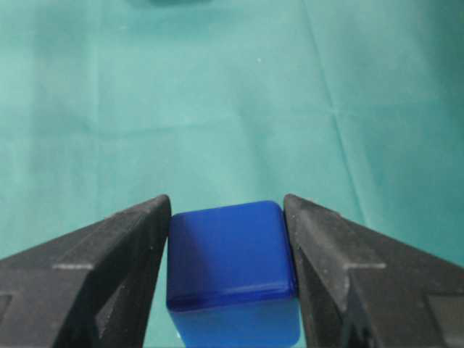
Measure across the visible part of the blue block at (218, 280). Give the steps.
Actual size: about 3.4 cm
Endpoints: (167, 287), (293, 272)
Size in pixels = sqrt((293 - 167)^2 + (287 - 272)^2) = 127 px
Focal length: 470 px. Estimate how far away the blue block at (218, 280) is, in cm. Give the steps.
Depth = focal length * actual size / size in pixels = 470 * 3.4 / 127 = 12.6 cm
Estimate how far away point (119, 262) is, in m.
0.099
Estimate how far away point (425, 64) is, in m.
0.481
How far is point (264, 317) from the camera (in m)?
0.128
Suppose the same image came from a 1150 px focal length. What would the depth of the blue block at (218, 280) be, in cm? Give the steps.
Depth = focal length * actual size / size in pixels = 1150 * 3.4 / 127 = 30.8 cm
